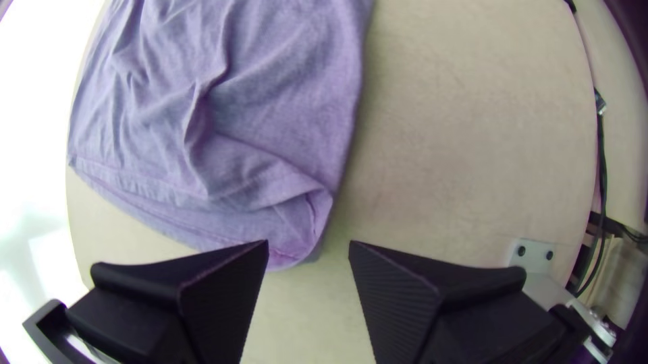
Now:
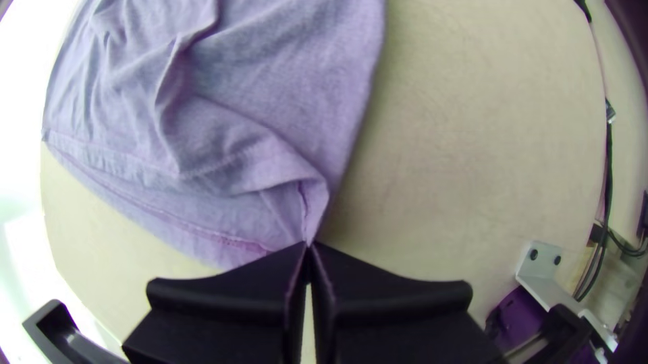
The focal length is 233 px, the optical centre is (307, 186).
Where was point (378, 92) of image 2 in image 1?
[362, 123]
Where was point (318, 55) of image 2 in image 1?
[312, 96]
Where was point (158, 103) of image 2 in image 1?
[186, 141]
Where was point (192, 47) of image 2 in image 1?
[210, 92]
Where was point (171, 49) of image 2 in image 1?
[192, 94]
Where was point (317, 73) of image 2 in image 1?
[312, 111]
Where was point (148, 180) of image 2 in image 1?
[180, 202]
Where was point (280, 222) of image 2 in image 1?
[292, 229]
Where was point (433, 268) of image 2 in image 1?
hidden
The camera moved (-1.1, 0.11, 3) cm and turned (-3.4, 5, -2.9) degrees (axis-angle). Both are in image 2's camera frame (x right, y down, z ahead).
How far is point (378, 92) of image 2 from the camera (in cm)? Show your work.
Match in image 1: (362, 123)
Lens distortion: too large to triangulate
Depth ≈ 10.3 cm
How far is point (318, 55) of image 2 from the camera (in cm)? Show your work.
Match in image 1: (312, 96)
Lens distortion: too large to triangulate
Depth ≈ 10.1 cm
